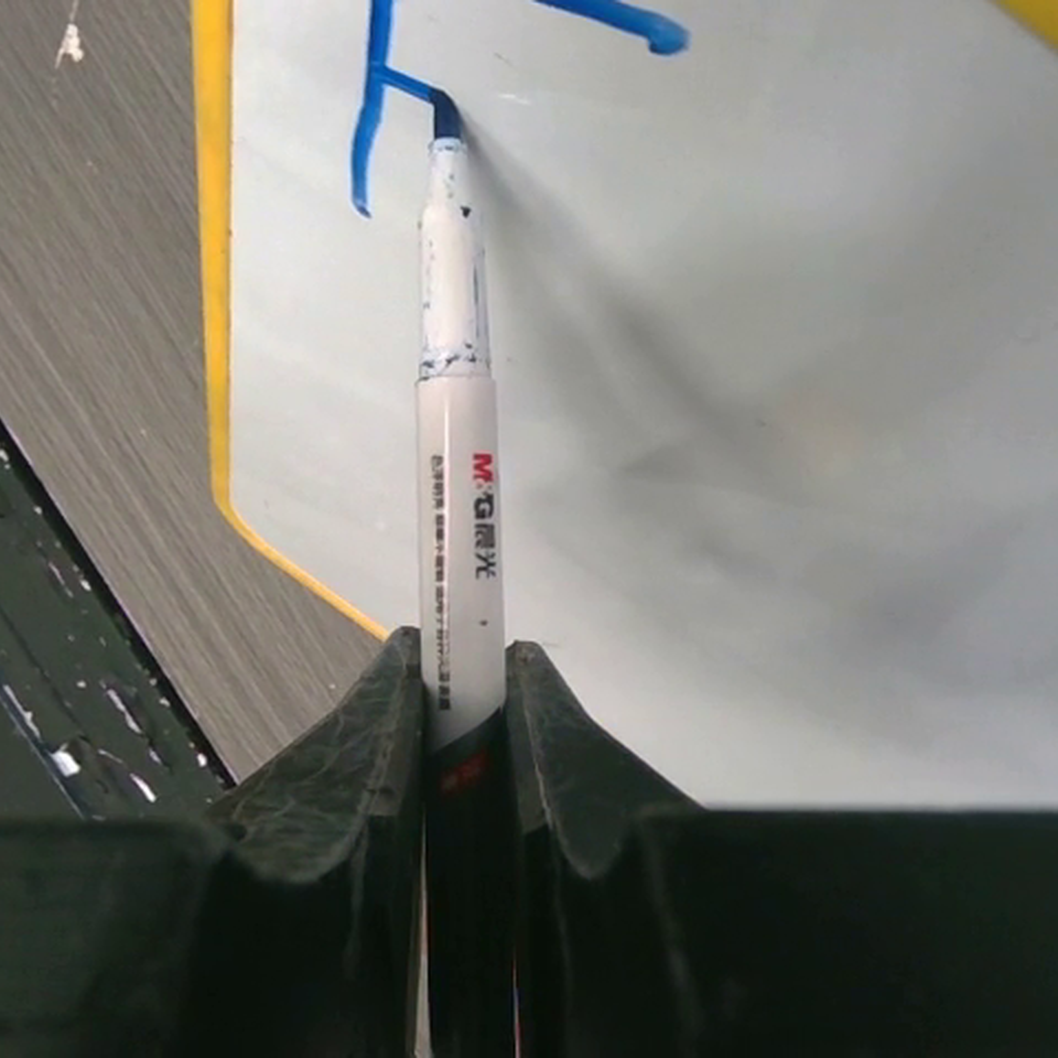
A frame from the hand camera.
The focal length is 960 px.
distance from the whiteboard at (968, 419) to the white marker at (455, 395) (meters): 0.061
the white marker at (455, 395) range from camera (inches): 4.6
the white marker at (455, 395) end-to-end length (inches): 3.0
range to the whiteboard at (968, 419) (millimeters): 112
